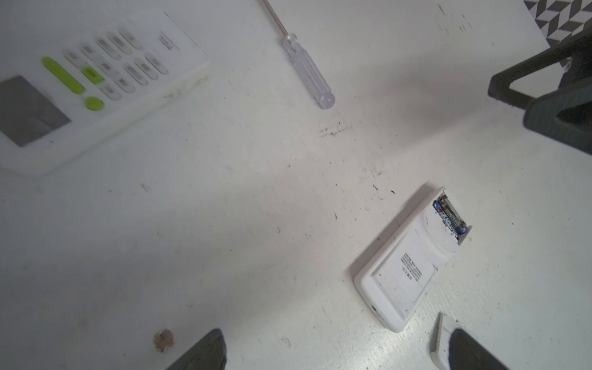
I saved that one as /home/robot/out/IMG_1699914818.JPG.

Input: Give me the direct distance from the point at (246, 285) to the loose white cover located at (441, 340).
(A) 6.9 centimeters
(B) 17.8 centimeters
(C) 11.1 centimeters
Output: B
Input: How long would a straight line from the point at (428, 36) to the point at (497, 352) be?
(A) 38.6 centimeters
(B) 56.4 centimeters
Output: A
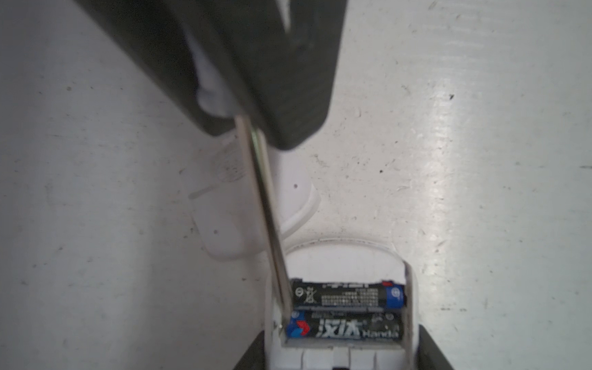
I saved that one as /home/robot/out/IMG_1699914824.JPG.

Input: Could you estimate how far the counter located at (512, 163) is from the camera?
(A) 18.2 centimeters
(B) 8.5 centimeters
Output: B
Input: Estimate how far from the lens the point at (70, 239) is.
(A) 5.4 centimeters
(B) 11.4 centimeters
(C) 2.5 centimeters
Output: B
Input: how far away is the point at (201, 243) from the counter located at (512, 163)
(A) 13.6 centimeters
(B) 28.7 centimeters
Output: A
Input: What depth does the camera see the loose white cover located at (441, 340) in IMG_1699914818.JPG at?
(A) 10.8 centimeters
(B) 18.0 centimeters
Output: B
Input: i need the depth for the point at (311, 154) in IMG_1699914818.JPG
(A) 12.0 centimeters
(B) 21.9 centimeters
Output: B
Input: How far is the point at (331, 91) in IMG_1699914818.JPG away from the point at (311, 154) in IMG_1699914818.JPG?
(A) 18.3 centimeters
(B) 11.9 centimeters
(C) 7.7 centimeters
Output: C
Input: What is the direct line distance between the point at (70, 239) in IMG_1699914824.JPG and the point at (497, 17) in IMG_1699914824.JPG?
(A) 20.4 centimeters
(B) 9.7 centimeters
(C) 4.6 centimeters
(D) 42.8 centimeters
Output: A
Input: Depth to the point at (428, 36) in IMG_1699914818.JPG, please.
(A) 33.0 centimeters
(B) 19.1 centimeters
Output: A
